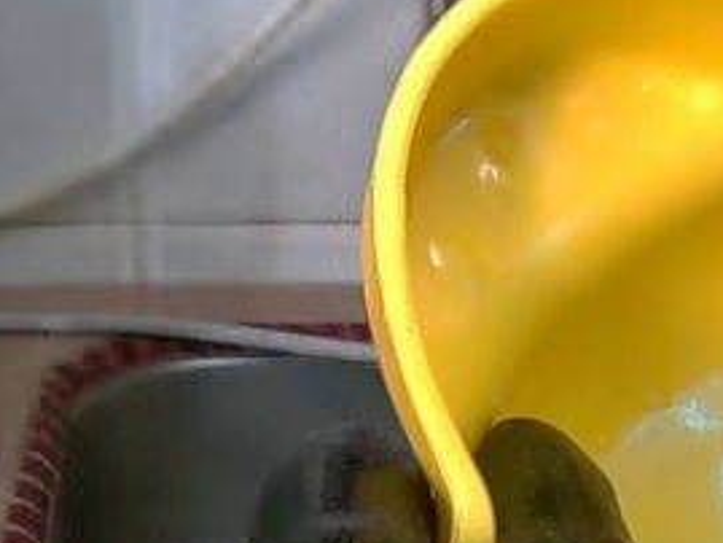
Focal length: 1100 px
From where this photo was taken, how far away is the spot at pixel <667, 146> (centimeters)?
11.6 centimeters.
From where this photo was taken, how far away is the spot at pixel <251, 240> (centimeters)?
64.6 centimeters.
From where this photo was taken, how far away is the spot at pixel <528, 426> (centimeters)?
9.5 centimeters.
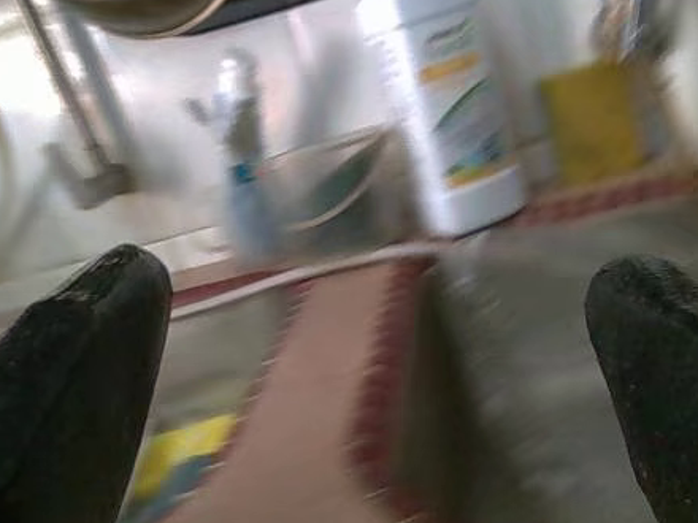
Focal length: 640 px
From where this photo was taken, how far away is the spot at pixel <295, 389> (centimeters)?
35.1 centimeters.
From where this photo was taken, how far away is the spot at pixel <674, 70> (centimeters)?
45.8 centimeters.
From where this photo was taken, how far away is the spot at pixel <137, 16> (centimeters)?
51.9 centimeters.
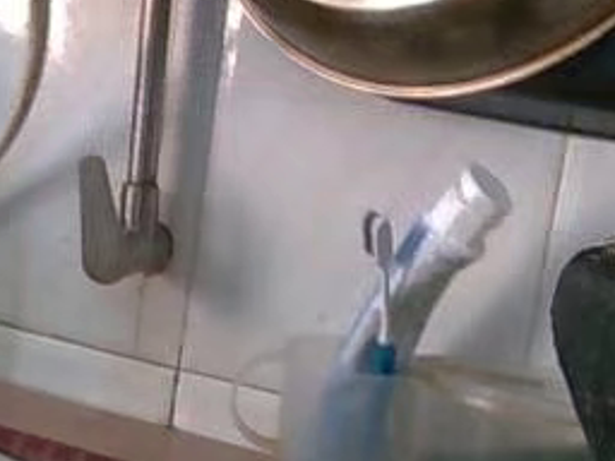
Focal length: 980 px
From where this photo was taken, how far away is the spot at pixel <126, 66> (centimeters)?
56.7 centimeters.
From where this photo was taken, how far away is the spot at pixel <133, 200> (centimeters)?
53.4 centimeters.
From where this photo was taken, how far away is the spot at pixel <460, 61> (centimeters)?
46.3 centimeters.
